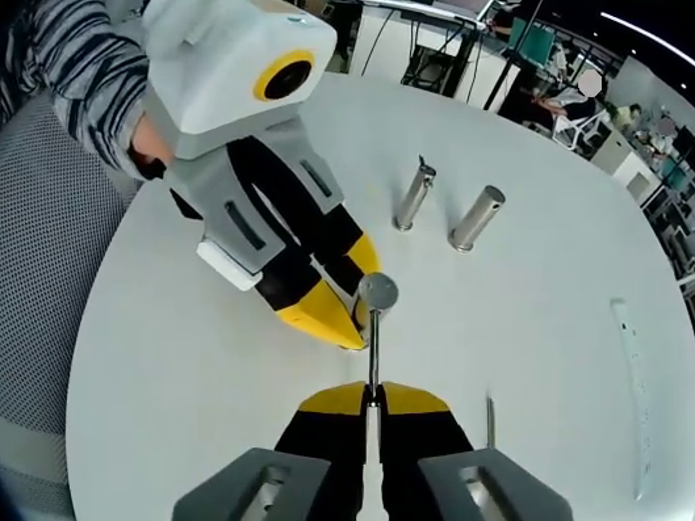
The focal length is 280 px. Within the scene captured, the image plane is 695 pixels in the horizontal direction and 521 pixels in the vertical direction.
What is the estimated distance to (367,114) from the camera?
0.348m

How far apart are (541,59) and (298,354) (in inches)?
72.08

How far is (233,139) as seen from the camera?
11.1cm

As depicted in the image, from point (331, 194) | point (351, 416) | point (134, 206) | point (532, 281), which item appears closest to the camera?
point (351, 416)

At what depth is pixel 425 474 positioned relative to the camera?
4.8 cm

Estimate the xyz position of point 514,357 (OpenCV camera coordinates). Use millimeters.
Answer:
(134, 79, 186)

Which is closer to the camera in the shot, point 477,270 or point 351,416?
point 351,416

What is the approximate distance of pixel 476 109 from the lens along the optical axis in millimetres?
466

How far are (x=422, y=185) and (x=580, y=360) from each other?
0.236 metres

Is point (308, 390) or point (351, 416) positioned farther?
point (308, 390)

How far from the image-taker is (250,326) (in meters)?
0.171

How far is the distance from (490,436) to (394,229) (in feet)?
0.612

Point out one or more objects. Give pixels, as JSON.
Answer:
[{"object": "thin steel cotter pin", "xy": [372, 353]}]

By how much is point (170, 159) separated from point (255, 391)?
13.6cm

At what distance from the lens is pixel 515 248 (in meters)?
0.255

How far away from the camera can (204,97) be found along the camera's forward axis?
0.074m

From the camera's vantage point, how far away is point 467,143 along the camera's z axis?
0.360 metres

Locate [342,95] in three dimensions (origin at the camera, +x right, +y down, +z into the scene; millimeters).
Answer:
(-10, -257, 376)
